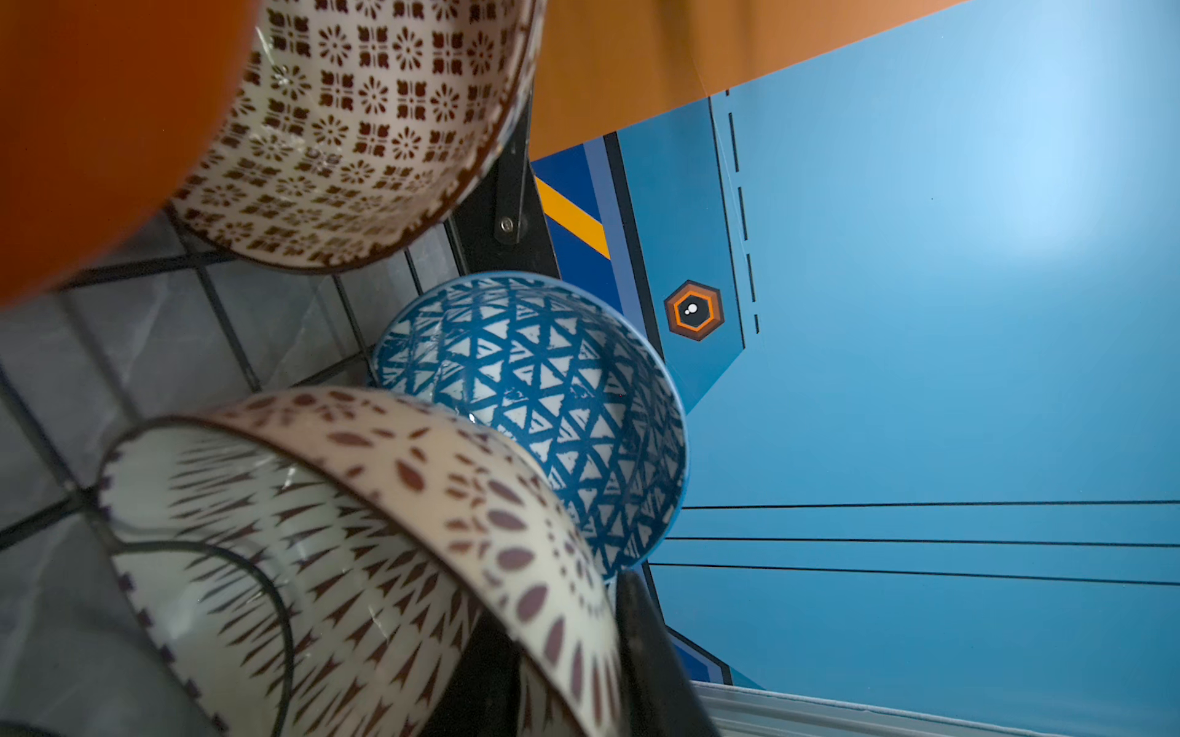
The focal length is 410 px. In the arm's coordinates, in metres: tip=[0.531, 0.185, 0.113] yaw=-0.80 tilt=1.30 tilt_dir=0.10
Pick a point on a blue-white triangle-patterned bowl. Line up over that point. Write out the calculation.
Blue-white triangle-patterned bowl: pixel (510, 346)
Going straight down, the gripper lands at: (351, 581)
Error right in the picture ~ 0.043 m
Error up in the picture ~ 0.083 m
Picture right, in the arm's axes = (cos(yaw), sin(yaw)) = (cos(-0.80), sin(-0.80)) = (0.697, -0.717)
Picture up, in the arm's axes = (-sin(yaw), cos(yaw)) = (0.717, 0.697)
Move = error right * picture right + error up * picture up = 0.043 * (0.697, -0.717) + 0.083 * (0.717, 0.697) = (0.089, 0.027) m
New position = tip + move = (0.531, 0.185) + (0.089, 0.027) = (0.620, 0.212) m
Distance to move = sqrt(0.089**2 + 0.027**2) = 0.093 m
Lined up before the move (within 0.02 m)? 0.093 >= 0.02, so no
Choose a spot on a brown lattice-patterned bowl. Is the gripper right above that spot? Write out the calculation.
Brown lattice-patterned bowl: pixel (383, 93)
Going straight down, the gripper lands at: (351, 581)
Error right in the picture ~ -0.039 m (measured in the arm's xy plane; from this camera angle, the point appears right of the landing spot)
Error up in the picture ~ 0.129 m
Picture right, in the arm's axes = (cos(yaw), sin(yaw)) = (cos(-0.80), sin(-0.80)) = (0.697, -0.717)
Picture up, in the arm's axes = (-sin(yaw), cos(yaw)) = (0.717, 0.697)
Move = error right * picture right + error up * picture up = -0.039 * (0.697, -0.717) + 0.129 * (0.717, 0.697) = (0.065, 0.118) m
New position = tip + move = (0.531, 0.185) + (0.065, 0.118) = (0.596, 0.303) m
Distance to move = sqrt(0.065**2 + 0.118**2) = 0.135 m
Lined up (within 0.02 m)? 0.135 >= 0.02, so no
